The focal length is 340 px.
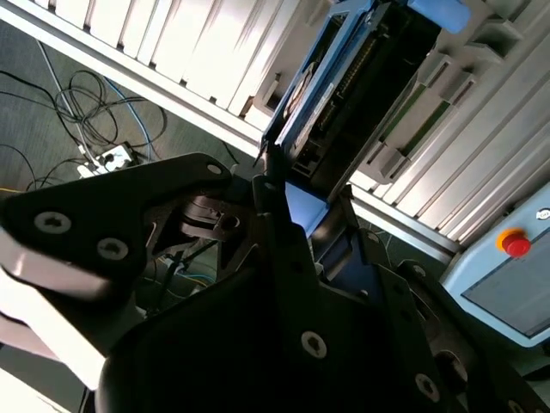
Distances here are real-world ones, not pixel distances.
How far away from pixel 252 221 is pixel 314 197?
37 millimetres

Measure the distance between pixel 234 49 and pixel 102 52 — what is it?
0.504 ft

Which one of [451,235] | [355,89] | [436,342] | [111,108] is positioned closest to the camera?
[436,342]

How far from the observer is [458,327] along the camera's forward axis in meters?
0.100

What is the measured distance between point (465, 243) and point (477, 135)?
0.537 ft

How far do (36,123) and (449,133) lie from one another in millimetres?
1466

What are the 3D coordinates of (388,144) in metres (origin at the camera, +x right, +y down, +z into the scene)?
(0.142, -0.074, 0.419)

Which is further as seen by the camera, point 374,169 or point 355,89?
point 374,169

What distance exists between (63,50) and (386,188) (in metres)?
0.434

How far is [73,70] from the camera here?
1.211 m

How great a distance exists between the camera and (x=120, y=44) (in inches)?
15.42

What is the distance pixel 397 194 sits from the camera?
1.521 ft

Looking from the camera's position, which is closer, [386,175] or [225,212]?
[225,212]

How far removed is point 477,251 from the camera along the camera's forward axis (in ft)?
1.512

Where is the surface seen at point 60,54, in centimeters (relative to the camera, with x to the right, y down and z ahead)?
(-75.3, -53.1, 118.7)

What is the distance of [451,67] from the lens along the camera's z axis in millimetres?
369

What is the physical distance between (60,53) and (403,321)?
1.464m

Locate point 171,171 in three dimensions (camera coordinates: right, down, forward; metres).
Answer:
(-0.030, -0.010, 0.098)

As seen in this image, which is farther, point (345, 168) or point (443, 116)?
point (443, 116)

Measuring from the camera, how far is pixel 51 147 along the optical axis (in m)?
1.354

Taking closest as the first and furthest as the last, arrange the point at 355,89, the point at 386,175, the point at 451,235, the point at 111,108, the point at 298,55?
the point at 355,89 → the point at 298,55 → the point at 386,175 → the point at 451,235 → the point at 111,108

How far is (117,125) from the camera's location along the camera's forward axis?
4.276 ft

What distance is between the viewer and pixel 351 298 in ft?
0.301
